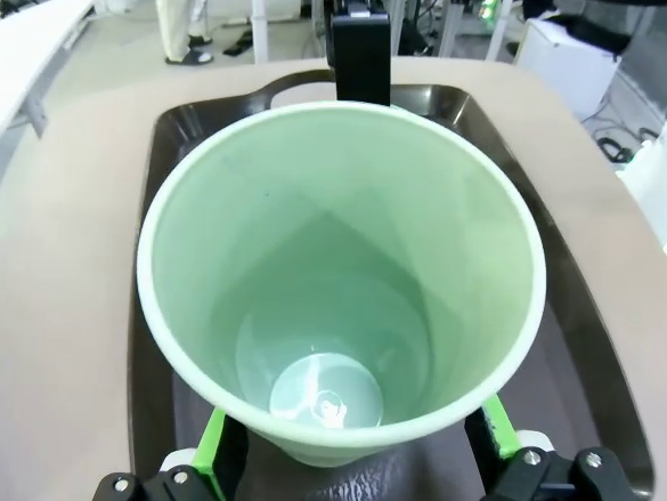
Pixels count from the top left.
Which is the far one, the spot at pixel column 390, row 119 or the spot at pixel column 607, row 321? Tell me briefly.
It would be the spot at pixel column 607, row 321.
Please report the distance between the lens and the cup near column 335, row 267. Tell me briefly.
Close to 0.150 m.
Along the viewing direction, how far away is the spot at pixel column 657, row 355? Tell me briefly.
0.246 m.
